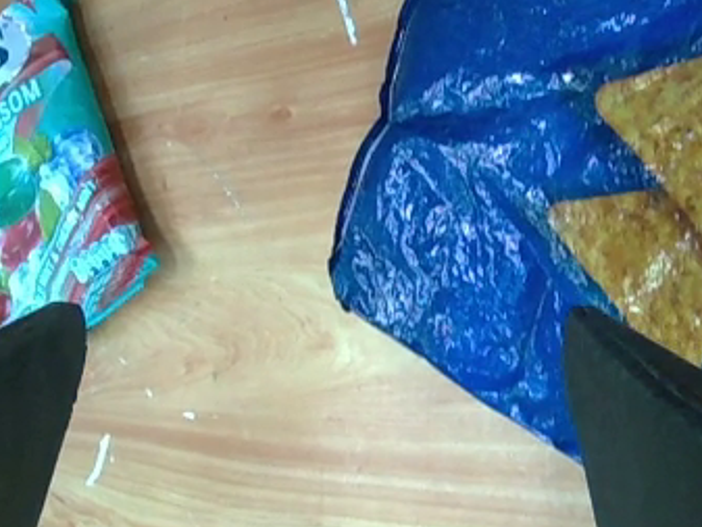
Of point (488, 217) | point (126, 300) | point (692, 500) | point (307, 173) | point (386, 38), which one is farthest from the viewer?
point (126, 300)

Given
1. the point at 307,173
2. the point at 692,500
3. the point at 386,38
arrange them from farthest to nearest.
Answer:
the point at 307,173 → the point at 386,38 → the point at 692,500

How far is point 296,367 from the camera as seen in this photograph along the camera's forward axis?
32.7cm

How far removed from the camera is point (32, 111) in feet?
1.189

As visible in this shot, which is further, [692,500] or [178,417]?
[178,417]

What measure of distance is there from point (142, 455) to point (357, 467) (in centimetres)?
12.2

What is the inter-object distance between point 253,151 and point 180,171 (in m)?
0.043

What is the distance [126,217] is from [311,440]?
0.406 ft

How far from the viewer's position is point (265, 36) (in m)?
0.318

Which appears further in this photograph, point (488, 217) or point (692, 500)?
point (488, 217)

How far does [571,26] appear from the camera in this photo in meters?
0.218

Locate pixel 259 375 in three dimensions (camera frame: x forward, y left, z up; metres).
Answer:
(0.339, 0.038, -0.046)

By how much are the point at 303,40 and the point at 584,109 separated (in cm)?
12.9

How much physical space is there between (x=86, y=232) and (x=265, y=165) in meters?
0.091

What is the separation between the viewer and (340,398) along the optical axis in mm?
316

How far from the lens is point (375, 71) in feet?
0.957

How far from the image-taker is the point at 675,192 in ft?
0.694

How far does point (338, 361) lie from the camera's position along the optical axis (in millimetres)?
315

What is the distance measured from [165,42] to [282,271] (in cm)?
11.5

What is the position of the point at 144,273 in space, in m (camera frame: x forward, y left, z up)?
(0.347, 0.088, -0.004)

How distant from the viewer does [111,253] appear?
1.153 ft

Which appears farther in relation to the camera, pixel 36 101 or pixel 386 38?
pixel 36 101

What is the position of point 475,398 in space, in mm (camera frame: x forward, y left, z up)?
(261, -40, -43)
